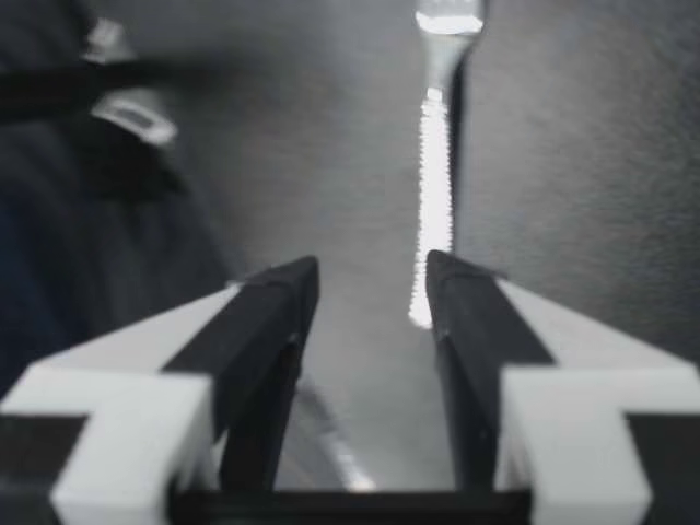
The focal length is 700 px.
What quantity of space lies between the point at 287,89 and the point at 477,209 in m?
0.107

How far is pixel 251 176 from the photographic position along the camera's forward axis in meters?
0.353

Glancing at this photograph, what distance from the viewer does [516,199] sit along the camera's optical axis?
272 millimetres

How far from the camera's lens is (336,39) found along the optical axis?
29.7 cm

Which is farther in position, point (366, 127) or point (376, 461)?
point (376, 461)

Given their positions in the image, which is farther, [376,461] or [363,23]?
[376,461]

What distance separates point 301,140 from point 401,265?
0.075 m

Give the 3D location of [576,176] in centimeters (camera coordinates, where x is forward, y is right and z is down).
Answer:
(25.5, 8.4, -3.5)

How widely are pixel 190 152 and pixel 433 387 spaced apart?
17.8 centimetres

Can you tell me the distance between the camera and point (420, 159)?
0.291 metres

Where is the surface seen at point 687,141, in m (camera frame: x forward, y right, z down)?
(0.230, 0.113, -0.043)

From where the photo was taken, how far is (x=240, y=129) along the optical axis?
0.347 metres

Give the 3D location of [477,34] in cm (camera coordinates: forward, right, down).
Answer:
(26.0, 4.9, -8.9)

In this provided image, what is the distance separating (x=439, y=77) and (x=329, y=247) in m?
0.101

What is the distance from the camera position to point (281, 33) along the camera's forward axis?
0.313 meters

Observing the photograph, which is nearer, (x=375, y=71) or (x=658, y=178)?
(x=658, y=178)

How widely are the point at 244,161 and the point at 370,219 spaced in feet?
0.257

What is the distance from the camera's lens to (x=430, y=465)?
1.129ft

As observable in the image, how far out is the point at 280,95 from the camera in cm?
32.5

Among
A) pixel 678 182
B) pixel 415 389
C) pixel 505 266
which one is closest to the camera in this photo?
pixel 678 182

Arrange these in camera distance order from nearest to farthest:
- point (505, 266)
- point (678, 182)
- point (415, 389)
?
point (678, 182)
point (505, 266)
point (415, 389)

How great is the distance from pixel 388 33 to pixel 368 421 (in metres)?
0.191

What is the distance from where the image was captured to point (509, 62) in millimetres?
256
